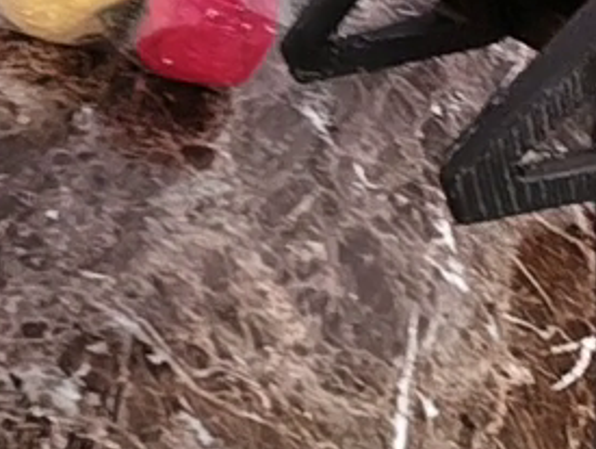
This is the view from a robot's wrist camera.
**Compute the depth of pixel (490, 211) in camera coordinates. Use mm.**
Around 150 millimetres.

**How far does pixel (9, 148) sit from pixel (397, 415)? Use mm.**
Around 200 millimetres.

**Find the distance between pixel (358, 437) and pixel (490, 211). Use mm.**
Around 170 millimetres.

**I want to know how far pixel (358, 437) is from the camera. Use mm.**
Around 293 millimetres.

